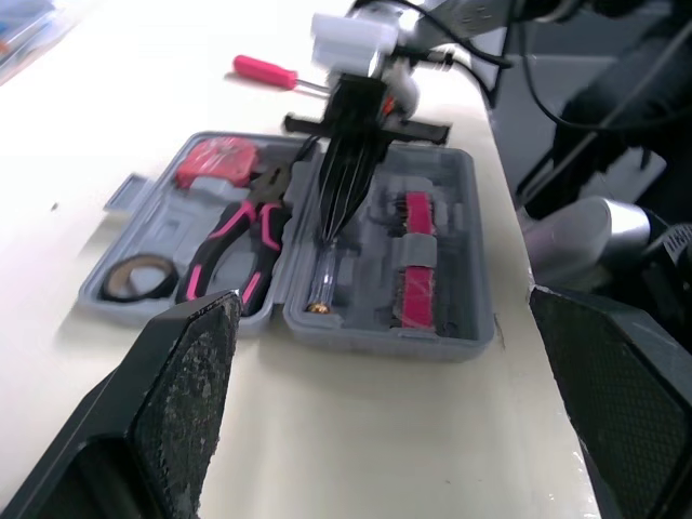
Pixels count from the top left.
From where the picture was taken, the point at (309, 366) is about 9 inches away.
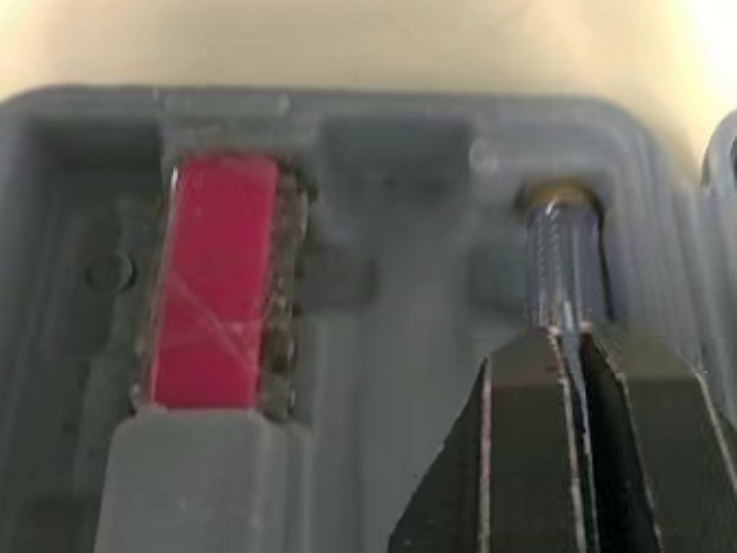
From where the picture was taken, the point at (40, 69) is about 7 inches away.
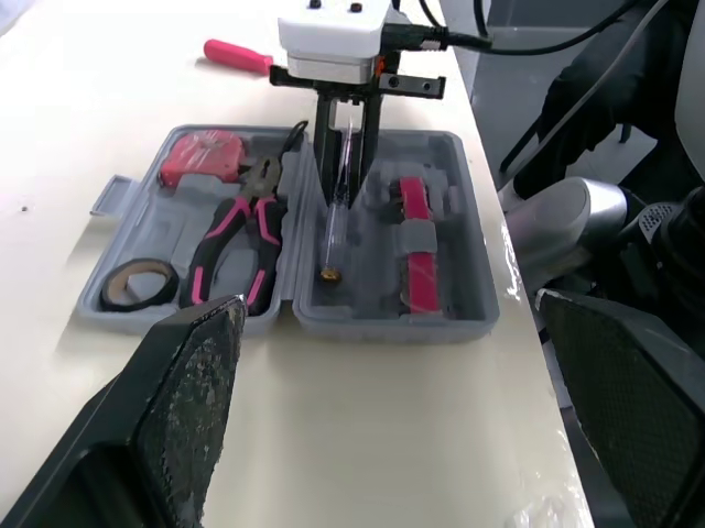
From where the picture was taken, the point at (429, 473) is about 8 inches away.
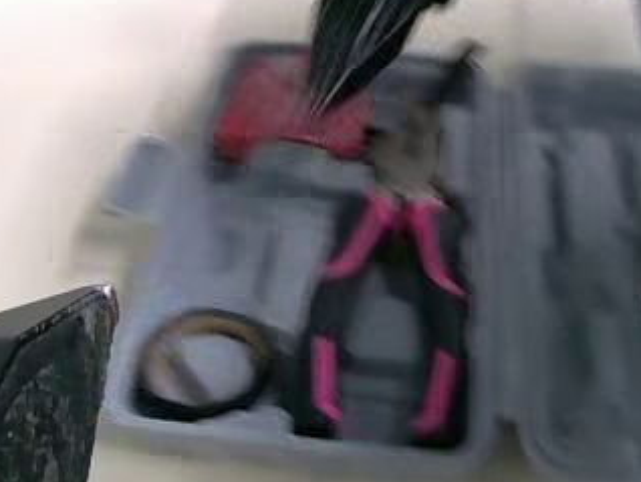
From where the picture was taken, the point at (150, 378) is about 10 inches away.
